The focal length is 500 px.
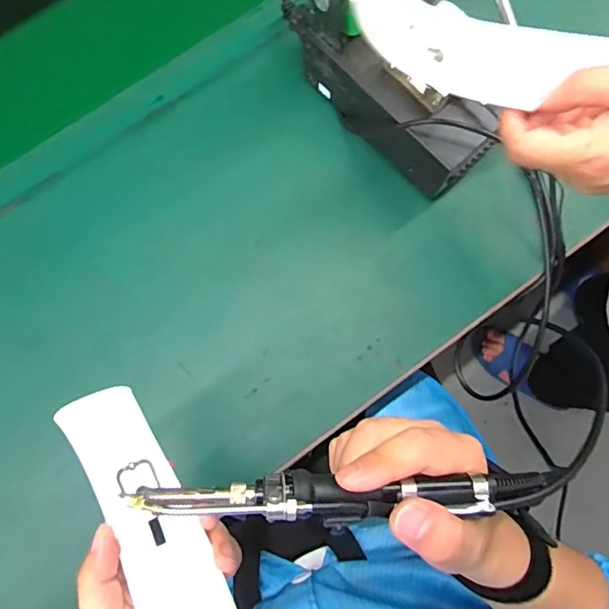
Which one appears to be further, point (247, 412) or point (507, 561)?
point (247, 412)

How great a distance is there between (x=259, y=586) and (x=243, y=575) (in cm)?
2.3

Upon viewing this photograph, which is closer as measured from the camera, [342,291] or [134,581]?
[134,581]

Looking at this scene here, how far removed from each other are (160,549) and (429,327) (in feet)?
0.931

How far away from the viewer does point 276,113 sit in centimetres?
49.2

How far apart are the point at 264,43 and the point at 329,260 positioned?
0.753 ft

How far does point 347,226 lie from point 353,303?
0.073 metres

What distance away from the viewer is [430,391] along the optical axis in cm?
61.9

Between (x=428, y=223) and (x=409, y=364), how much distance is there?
5.39 inches

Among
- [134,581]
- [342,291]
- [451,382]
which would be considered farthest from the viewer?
[451,382]

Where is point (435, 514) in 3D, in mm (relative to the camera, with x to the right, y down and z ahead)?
(62, 98, 237)

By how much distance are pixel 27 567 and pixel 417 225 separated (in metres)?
0.467

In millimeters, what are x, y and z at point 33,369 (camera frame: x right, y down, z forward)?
(-244, 58, 453)

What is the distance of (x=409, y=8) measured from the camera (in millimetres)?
299

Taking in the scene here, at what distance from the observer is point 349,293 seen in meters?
0.469

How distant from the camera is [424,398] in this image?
61.3cm

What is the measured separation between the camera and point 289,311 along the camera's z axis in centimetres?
46.9

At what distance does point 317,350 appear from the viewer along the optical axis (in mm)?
458

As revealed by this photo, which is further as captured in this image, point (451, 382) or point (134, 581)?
point (451, 382)

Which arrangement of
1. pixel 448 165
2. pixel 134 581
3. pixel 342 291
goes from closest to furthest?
pixel 134 581 → pixel 448 165 → pixel 342 291

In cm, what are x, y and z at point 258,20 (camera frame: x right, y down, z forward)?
(-4.7, -28.7, 51.0)

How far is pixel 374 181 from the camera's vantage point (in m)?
0.476

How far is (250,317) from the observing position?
0.468 m
